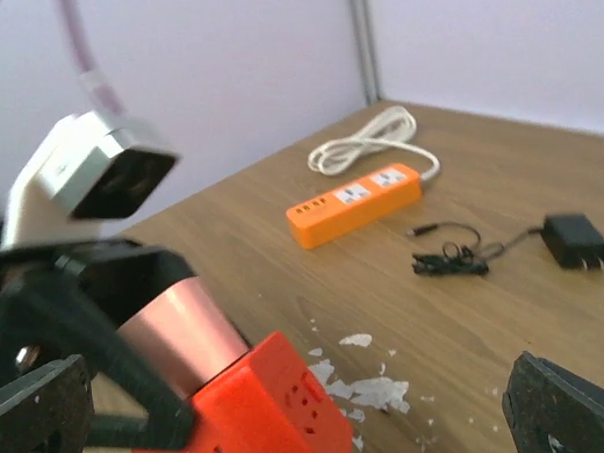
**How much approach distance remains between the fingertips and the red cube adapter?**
3.8 cm along the approach axis.

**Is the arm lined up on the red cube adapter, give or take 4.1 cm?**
no

